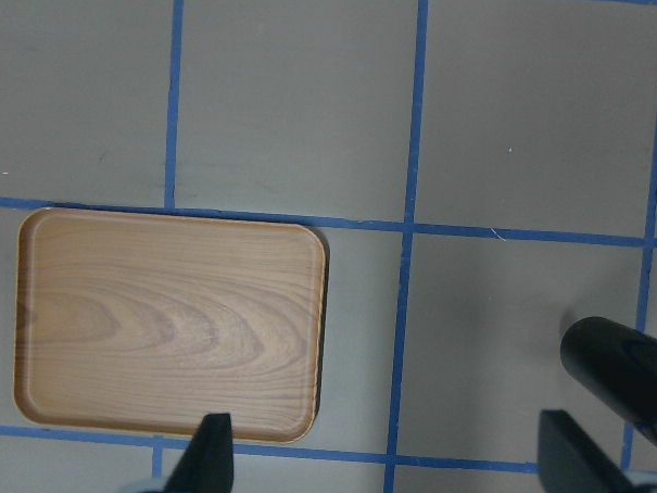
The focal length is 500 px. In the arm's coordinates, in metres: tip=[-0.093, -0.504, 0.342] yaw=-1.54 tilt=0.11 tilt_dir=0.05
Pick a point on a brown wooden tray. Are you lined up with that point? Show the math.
Brown wooden tray: at (158, 320)
Spot straight below the gripper: (359, 297)
Offset right in the image: about -0.207 m
Offset up in the image: about -0.020 m
Image right, in the arm's axes = (cos(yaw), sin(yaw)) = (cos(-1.54), sin(-1.54)) = (0.031, -1.000)
Image up, in the arm's axes = (-sin(yaw), cos(yaw)) = (1.000, 0.031)
Move = offset right * image right + offset up * image up = -0.207 * (0.031, -1.000) + (-0.020) * (1.000, 0.031) = (-0.026, 0.206) m
Goal = tip + move = (-0.093, -0.504) + (-0.026, 0.206) = (-0.119, -0.298) m
Length of the move = sqrt((-0.026)^2 + 0.206^2) = 0.208 m
Lined up (within 0.02 m)? 0.208 >= 0.02, so no
